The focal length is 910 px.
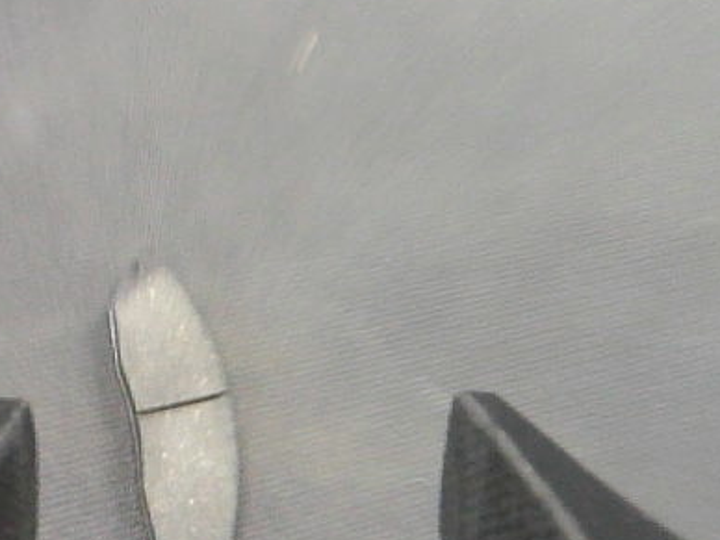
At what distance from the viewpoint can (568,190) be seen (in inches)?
16.21

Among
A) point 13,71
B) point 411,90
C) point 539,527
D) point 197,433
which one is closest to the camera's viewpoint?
point 539,527

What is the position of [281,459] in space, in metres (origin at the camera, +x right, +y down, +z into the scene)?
(-0.029, 0.069, 0.336)

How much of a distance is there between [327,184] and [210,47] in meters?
0.079

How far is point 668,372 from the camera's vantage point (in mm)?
394

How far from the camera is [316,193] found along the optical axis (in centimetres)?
37.6

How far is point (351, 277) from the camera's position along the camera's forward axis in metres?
0.368

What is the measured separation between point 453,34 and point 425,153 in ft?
0.216

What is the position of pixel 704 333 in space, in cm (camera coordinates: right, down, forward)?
(14.1, 2.6, 40.6)

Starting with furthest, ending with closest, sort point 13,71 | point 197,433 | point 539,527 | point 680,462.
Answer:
point 680,462, point 13,71, point 197,433, point 539,527

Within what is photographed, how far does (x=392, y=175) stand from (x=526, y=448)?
0.956ft

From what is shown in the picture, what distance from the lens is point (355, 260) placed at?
0.371 meters

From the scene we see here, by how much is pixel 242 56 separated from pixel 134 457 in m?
0.176

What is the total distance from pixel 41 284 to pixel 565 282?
0.212m

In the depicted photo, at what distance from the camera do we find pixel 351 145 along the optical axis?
38.9cm

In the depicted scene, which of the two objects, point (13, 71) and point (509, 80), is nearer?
point (13, 71)

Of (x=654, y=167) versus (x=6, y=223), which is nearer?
(x=6, y=223)

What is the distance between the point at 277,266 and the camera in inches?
14.19

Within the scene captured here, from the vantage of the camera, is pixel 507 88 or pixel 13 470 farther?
pixel 507 88

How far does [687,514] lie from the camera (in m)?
0.376

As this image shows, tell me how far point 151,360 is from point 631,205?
0.733 ft

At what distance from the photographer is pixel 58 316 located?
327mm

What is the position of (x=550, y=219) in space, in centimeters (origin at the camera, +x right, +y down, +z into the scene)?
(8.0, -2.2, 40.3)
